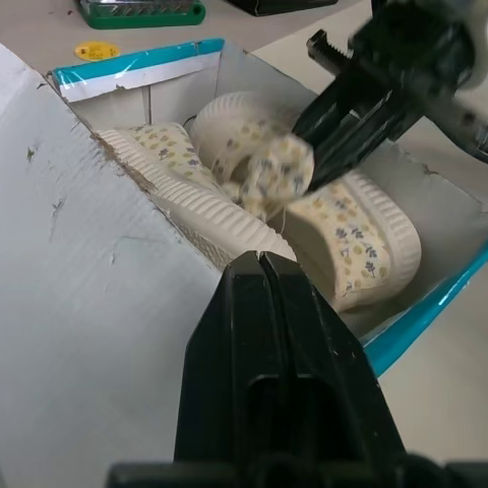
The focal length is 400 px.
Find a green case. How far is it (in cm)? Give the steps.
Location: (101, 15)
Edges: (82, 14), (204, 14)
Size in the image = 204 - 82 = 122 px
Physical size ≈ 15.1 cm
Depth = focal length · physical size / size in the image = 400 · 15.1 / 122 = 49.5 cm
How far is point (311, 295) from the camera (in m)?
0.072
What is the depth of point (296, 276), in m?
0.077
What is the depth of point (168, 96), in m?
0.275
